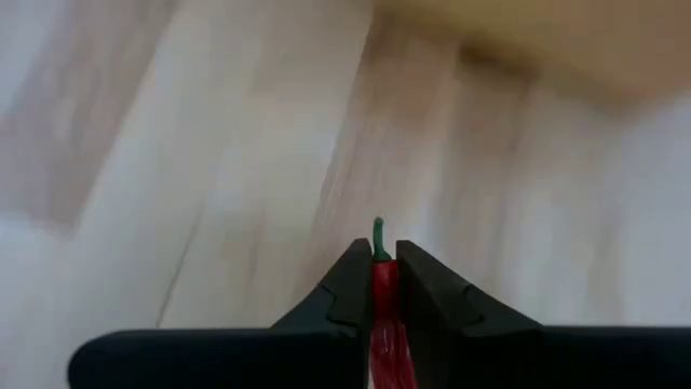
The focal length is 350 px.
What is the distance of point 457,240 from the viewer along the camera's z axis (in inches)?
5.58

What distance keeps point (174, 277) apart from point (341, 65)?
11.1 centimetres

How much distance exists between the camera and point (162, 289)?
0.13 meters

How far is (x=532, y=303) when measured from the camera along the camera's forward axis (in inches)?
5.44

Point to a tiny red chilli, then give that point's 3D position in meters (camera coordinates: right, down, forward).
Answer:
[382, 291], at (0.008, 0.025, 0.094)

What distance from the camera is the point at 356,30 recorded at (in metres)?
0.16

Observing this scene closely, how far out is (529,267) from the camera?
141 mm

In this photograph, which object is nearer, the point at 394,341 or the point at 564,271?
the point at 394,341

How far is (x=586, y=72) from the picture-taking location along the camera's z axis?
16.1 centimetres

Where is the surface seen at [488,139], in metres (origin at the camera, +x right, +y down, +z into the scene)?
(0.060, -0.025, 0.153)

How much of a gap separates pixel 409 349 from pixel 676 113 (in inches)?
6.94

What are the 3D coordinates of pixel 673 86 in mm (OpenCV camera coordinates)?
(138, -47, 149)

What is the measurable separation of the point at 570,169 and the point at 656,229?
44 millimetres

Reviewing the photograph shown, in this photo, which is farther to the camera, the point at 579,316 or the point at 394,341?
the point at 579,316

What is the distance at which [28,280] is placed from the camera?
0.12m

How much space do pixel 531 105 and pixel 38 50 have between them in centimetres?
21.6

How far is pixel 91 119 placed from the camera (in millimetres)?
141
